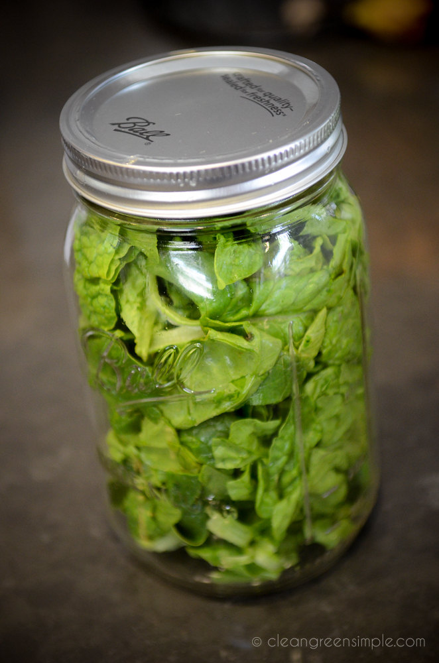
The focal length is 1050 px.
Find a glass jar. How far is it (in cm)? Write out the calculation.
Position in the image: (224, 315)
Edges: (192, 52), (252, 589)
Span in pixels = sqrt((252 - 192)^2 + (589 - 52)^2) = 540 px
Physical span: about 18.5 cm
Depth = focal length * physical span / span in pixels = 1050 * 18.5 / 540 = 36.0 cm
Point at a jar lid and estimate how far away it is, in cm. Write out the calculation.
Position in the image: (201, 133)
Edges: (64, 149), (339, 117)
Span in pixels = sqrt((339 - 64)^2 + (149 - 117)^2) = 277 px
Physical span: about 9.0 cm
Depth = focal length * physical span / span in pixels = 1050 * 9.0 / 277 = 34.1 cm
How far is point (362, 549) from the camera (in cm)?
41.0
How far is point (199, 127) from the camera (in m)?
0.343
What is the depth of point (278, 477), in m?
0.370
